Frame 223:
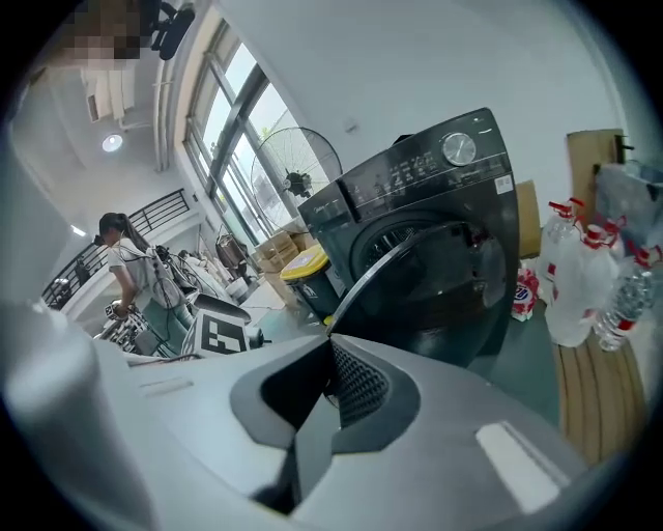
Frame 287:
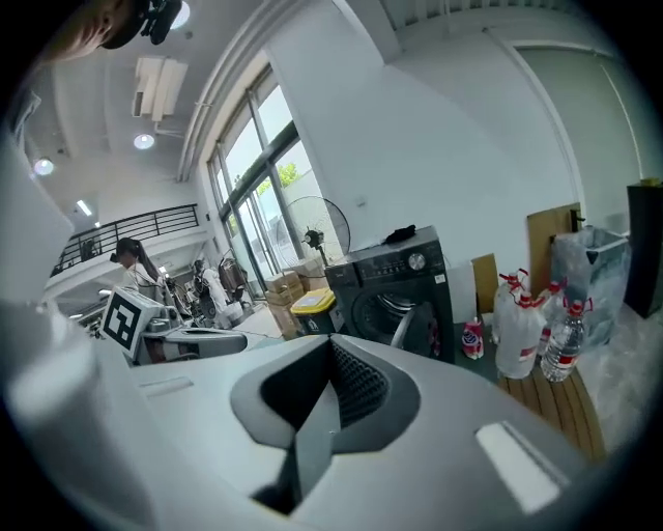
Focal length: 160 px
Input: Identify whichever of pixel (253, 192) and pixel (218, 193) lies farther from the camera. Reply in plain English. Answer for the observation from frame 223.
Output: Pixel (218, 193) is more distant.
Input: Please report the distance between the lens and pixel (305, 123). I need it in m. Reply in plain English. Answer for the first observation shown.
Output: I'd say 1.05 meters.
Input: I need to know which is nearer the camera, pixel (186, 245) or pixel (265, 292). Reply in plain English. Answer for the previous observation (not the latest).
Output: pixel (265, 292)
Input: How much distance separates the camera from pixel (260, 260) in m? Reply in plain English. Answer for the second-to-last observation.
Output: The camera is 1.52 meters from pixel (260, 260).
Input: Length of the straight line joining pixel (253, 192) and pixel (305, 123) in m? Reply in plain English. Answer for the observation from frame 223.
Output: Around 1.70 meters, point to point.
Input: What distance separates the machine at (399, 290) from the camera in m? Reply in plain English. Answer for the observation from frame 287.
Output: 0.68 meters or so.
